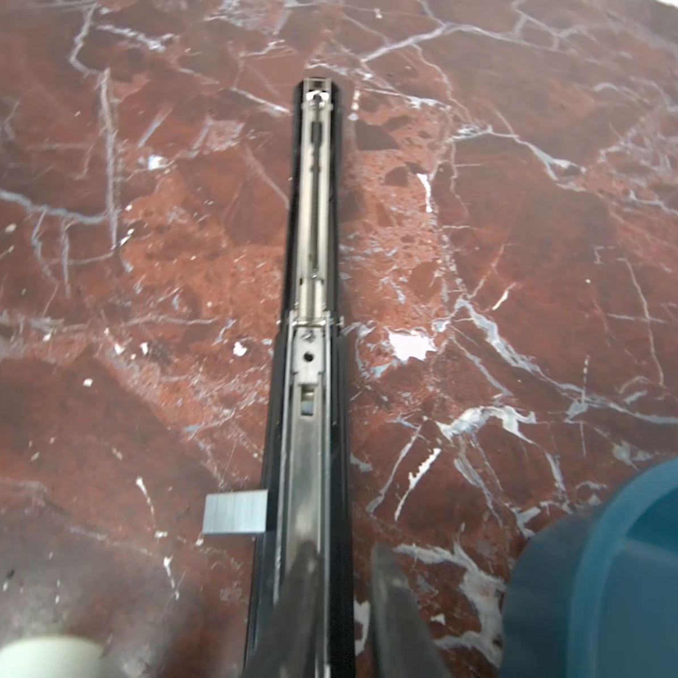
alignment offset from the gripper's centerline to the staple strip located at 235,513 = Left 4 centimetres and down 3 centimetres.
